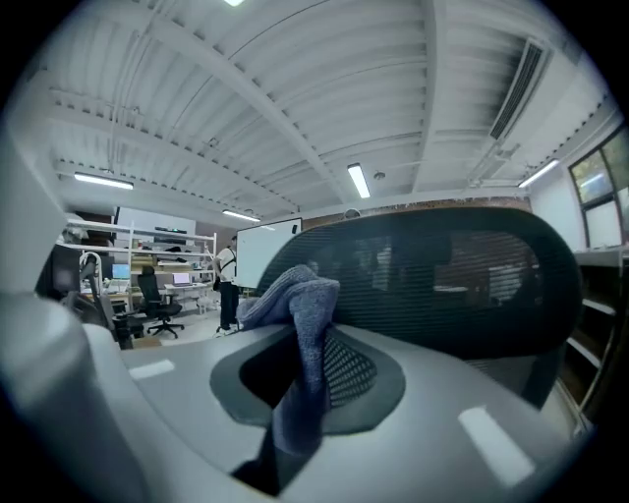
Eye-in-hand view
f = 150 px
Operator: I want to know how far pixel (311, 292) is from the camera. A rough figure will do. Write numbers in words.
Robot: Ninety-one millimetres.
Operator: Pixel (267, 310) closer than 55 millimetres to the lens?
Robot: No.
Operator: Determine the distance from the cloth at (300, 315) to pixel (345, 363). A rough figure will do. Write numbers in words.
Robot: Thirty-nine millimetres.
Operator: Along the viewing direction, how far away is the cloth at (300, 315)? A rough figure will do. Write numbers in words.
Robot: Eighty-nine millimetres.
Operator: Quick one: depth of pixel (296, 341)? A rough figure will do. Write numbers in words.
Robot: Eighty-eight millimetres.
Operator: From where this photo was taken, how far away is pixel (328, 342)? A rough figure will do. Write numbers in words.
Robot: Eighty-four millimetres.
